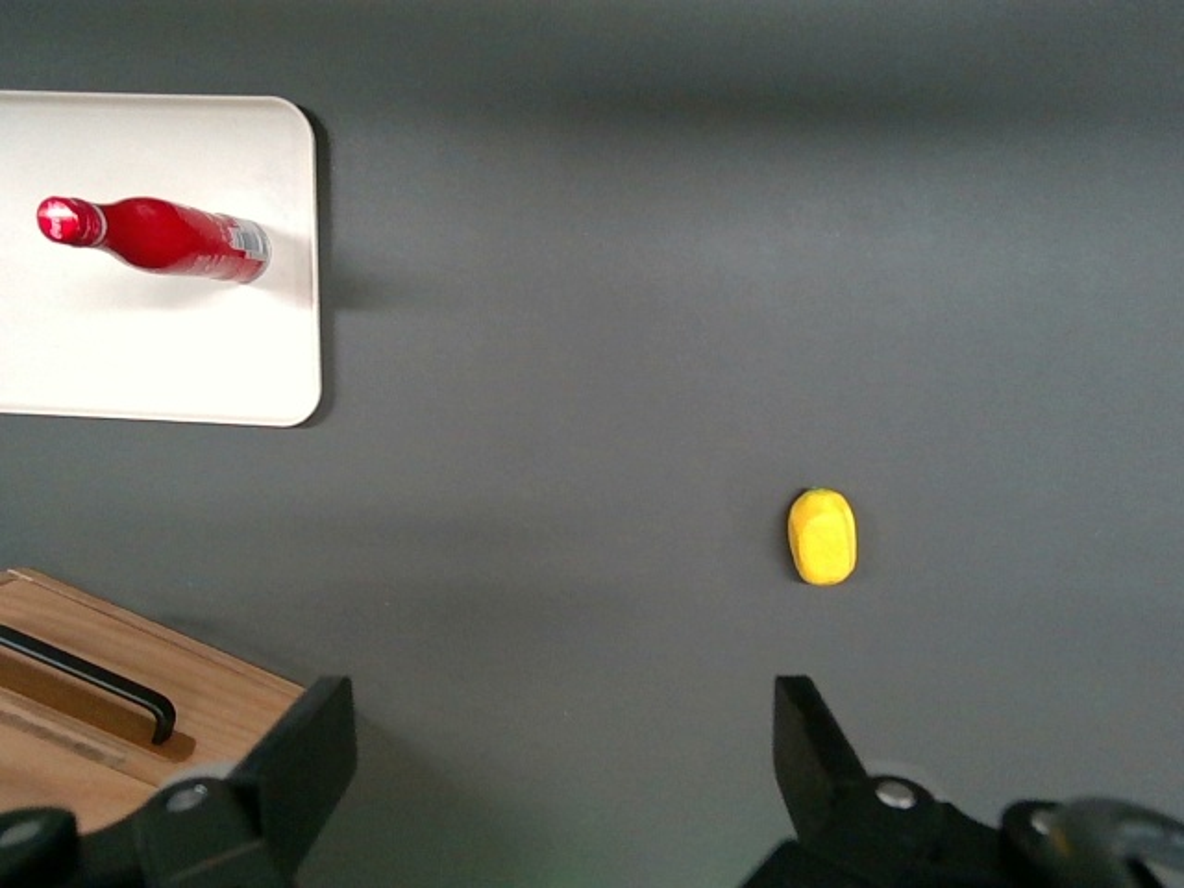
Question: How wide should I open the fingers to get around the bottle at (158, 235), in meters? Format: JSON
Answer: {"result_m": 0.047}

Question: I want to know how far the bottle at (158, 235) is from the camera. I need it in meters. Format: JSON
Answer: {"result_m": 0.468}

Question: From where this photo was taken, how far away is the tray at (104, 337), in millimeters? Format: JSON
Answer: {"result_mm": 613}

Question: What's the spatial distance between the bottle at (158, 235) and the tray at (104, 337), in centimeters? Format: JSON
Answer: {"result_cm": 20.5}

